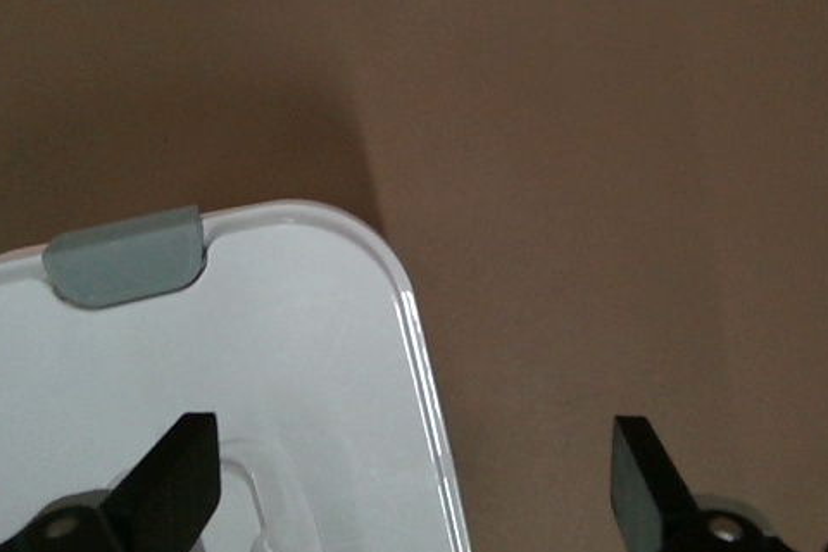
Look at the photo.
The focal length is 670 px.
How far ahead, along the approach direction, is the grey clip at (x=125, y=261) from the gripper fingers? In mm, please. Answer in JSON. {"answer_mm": 128}
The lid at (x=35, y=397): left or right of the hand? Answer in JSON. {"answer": "left"}
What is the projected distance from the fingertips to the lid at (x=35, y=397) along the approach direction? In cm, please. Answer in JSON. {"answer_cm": 13.3}
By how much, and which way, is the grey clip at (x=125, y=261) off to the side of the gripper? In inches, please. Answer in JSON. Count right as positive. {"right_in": -5.3}
